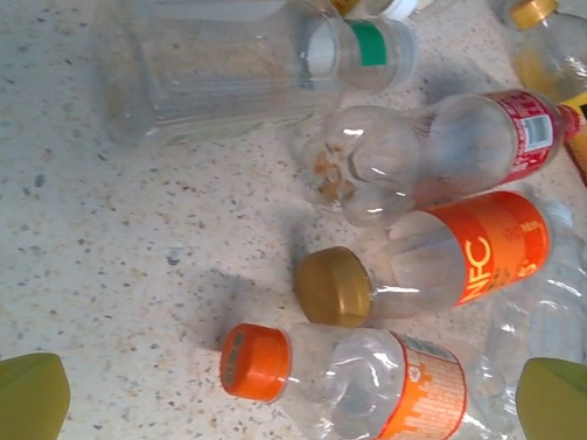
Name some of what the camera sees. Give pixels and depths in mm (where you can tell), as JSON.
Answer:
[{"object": "clear square bottle", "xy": [215, 61]}, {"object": "red-labelled bottle", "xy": [460, 144], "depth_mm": 254}, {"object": "orange-labelled NFC bottle", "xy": [460, 260], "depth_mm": 232}, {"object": "orange-capped bottle", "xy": [367, 389], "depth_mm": 195}]

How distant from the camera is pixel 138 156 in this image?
204 mm

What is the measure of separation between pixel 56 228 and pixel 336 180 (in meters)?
0.13

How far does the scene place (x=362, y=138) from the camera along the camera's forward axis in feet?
0.72

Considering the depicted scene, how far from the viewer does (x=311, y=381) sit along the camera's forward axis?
19.1 centimetres

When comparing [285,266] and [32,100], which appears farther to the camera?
[285,266]

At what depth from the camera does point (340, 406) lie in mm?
193

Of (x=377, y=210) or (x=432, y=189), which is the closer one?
(x=377, y=210)

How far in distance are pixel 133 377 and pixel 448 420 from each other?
14.4 centimetres

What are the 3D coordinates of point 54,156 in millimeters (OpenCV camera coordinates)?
(-99, -26, 185)

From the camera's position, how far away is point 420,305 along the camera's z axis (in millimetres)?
235

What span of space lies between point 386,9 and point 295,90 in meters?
0.10

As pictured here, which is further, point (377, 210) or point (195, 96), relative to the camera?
point (377, 210)

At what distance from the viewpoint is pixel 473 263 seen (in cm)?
23.5

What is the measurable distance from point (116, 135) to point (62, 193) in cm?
3.4

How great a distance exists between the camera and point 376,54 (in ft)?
0.75

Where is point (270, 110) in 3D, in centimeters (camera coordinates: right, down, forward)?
(-1.0, -4.7, 19.3)

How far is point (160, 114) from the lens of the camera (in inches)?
6.29
